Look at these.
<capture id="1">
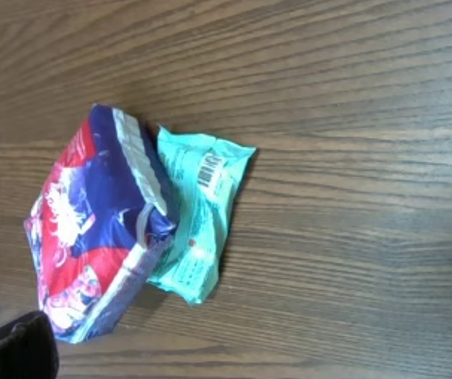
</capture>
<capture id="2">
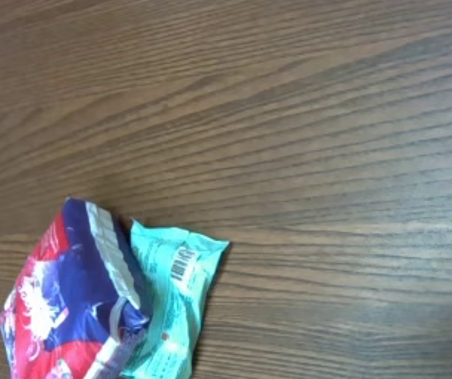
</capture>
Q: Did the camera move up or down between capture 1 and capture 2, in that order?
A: up
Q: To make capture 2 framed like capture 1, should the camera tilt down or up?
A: down
